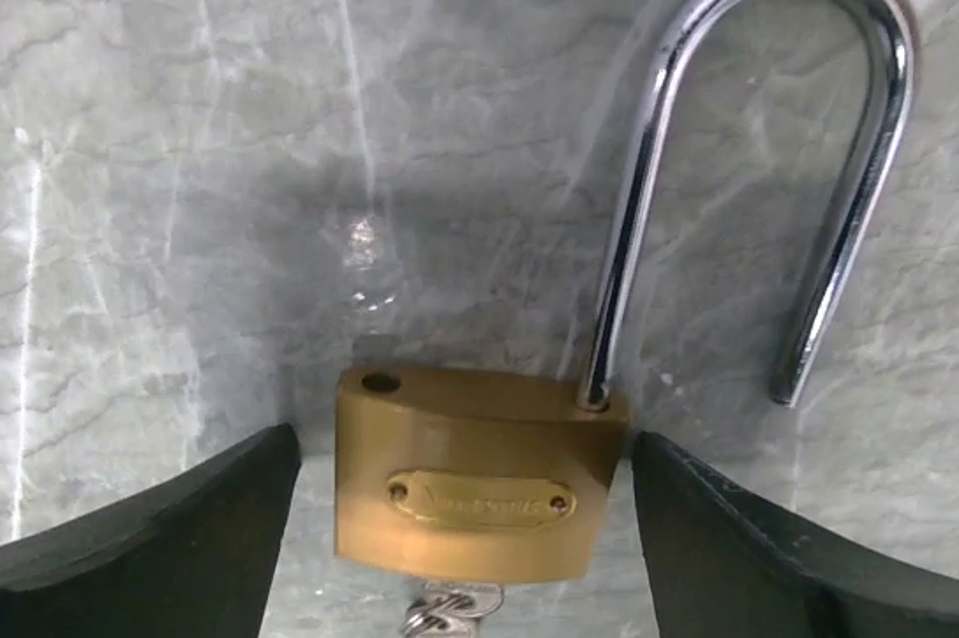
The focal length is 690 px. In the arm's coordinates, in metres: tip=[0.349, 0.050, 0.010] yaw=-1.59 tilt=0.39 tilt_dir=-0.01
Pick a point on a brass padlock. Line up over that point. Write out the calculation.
Brass padlock: pixel (476, 473)
Spot straight below the gripper: (463, 444)
Gap right in the image ~ 0.003 m
Gap up in the image ~ 0.003 m
Image right, in the arm's axes = (cos(yaw), sin(yaw)) = (cos(-1.59), sin(-1.59)) = (-0.019, -1.000)
Image up, in the arm's axes = (-sin(yaw), cos(yaw)) = (1.000, -0.019)
Move = gap right * image right + gap up * image up = 0.003 * (-0.019, -1.000) + 0.003 * (1.000, -0.019) = (0.003, -0.003) m
New position = tip + move = (0.349, 0.050) + (0.003, -0.003) = (0.352, 0.047) m
Length of the move = sqrt(0.003**2 + (-0.003)**2) = 0.004 m
Lined up before the move (within 0.02 m)? 0.004 < 0.02, so yes
